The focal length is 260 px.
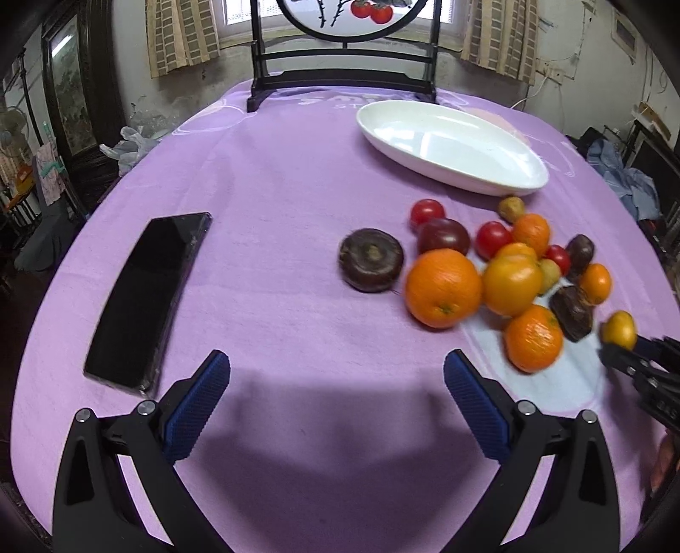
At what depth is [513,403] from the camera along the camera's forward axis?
66 mm

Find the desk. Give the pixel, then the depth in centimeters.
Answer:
(297, 179), 23.9 centimeters

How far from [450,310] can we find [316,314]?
7.8cm

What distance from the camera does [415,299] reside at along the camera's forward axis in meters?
0.136

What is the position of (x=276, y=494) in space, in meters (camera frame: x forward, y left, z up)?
(0.095, 0.029, -0.106)

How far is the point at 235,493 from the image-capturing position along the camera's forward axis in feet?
0.304

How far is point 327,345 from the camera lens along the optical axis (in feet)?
0.476

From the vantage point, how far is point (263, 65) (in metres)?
0.383

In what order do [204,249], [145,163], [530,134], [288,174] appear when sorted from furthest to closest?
[530,134], [145,163], [288,174], [204,249]

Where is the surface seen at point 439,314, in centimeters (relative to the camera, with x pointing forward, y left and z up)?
(13.2, -5.5, -1.8)

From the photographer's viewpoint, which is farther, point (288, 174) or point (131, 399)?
point (288, 174)

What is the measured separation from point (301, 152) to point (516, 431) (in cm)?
30.3

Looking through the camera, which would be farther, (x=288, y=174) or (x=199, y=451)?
(x=288, y=174)

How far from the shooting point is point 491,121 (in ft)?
1.235

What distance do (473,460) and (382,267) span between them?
12.7cm

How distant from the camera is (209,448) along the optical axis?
10.6cm

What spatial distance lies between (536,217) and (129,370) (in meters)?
0.311

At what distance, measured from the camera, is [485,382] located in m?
0.078
